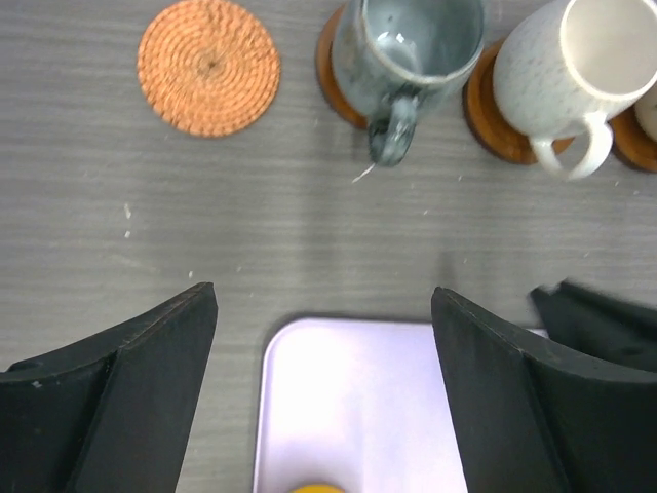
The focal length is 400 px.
Query: Work out which of the white cup @ 570,68 and pixel 259,356 is closer to the camera.
(A) pixel 259,356
(B) the white cup @ 570,68
Result: B
Query: What distance is there between pixel 629,478 and the lavender tray @ 359,395?
(A) 28.3 cm
(B) 14.6 cm
Result: A
Query: Estimate the camera's range to the lavender tray @ 359,395.
(A) 32.7 cm
(B) 19.0 cm
Result: A
Query: Say the depth of the grey-green cup @ 412,46.
(A) 28.7 cm
(B) 17.4 cm
Result: A
Query: How far is it from pixel 266,85 over to the grey-green cup @ 412,46?
(A) 6.5 cm
(B) 3.7 cm
(C) 11.3 cm
Result: C
Query: Work out whether pixel 313,76 or pixel 629,478 is the more distant one.
(A) pixel 313,76
(B) pixel 629,478
Result: A
Query: Pixel 2,271 nearer to the lens than pixel 490,109?
(A) No
(B) Yes
Result: B
